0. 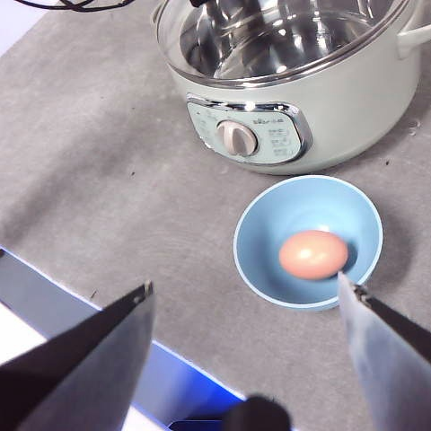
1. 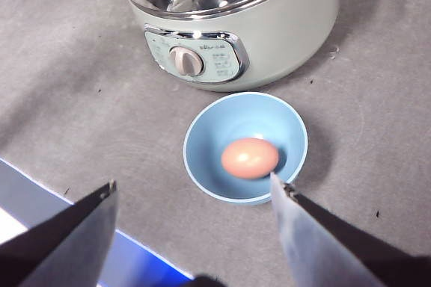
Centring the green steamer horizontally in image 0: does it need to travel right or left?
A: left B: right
A
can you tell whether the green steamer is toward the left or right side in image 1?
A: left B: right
B
